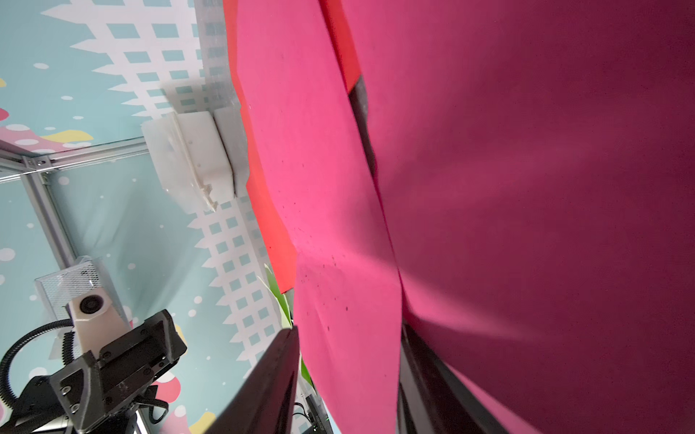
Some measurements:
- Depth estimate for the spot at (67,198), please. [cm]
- It's about 61.8cm away.
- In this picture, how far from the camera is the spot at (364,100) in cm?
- Roughly 7.0cm.
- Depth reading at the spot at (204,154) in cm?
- Close to 49.3cm.
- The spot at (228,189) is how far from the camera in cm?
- The camera is 60.3cm from the spot at (228,189).
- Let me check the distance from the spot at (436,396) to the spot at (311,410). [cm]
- About 71.0cm, straight-line.
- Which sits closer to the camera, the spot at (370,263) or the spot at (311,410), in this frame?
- That's the spot at (370,263).
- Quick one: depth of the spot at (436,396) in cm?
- The camera is 6.5cm from the spot at (436,396).
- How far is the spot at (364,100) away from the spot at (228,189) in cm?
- Straight line: 60.5cm.
